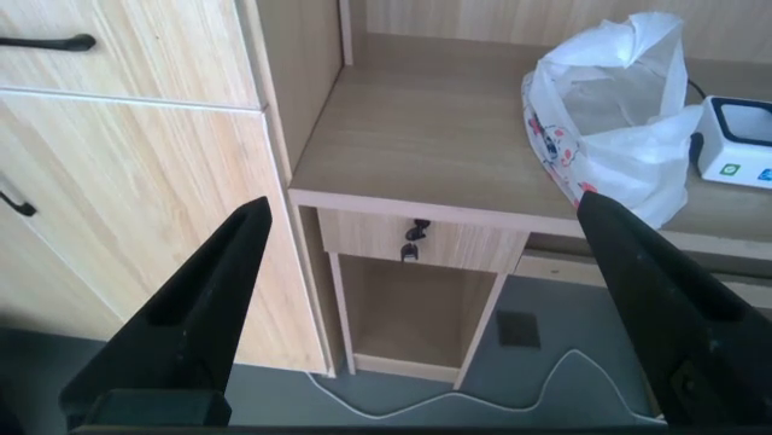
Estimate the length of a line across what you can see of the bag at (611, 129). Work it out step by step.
Actual size ≈ 19.5 cm
Edges: (533, 148), (701, 108)
Apparent size = √((701 - 533)² + (148 - 108)²) = 173 px
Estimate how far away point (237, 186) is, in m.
0.495
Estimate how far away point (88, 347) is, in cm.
103.3
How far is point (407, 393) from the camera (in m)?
0.982
